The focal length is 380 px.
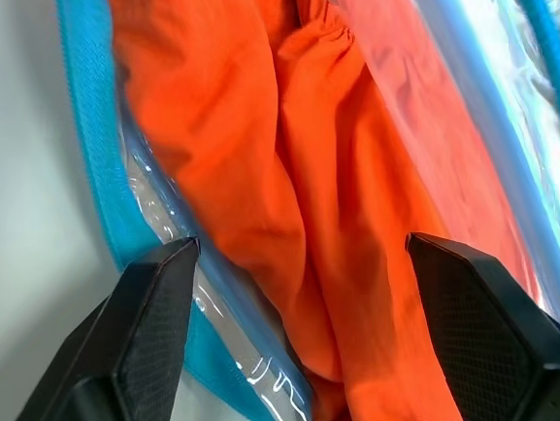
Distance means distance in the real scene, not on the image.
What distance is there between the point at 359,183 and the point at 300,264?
0.111 ft

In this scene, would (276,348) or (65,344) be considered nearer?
(65,344)

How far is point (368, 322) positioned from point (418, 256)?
0.026 metres

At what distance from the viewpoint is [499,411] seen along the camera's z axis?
63 mm

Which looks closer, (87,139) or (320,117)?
(87,139)

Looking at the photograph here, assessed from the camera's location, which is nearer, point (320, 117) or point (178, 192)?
point (178, 192)

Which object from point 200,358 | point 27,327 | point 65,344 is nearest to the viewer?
point 65,344

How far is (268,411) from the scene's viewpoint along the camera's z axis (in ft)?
0.352

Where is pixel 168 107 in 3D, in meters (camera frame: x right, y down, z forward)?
(-0.026, -0.024, 0.090)

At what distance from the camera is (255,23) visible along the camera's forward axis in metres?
0.106

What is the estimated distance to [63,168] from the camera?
0.089 metres

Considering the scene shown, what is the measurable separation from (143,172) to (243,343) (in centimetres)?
5.4

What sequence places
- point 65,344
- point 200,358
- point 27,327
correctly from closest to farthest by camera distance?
point 65,344, point 27,327, point 200,358

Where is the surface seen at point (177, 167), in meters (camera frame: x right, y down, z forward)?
(-0.025, -0.010, 0.093)

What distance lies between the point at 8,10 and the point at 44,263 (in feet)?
0.192

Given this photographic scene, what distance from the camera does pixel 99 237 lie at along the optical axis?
0.301 feet

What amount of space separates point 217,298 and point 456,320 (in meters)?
0.061

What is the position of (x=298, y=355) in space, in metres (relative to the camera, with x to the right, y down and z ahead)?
(0.005, 0.041, 0.108)

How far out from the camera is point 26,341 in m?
0.081

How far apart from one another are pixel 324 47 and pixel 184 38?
5.8cm

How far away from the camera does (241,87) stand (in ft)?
0.326

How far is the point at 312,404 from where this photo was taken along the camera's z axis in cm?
11.3

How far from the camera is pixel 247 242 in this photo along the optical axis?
0.100 meters
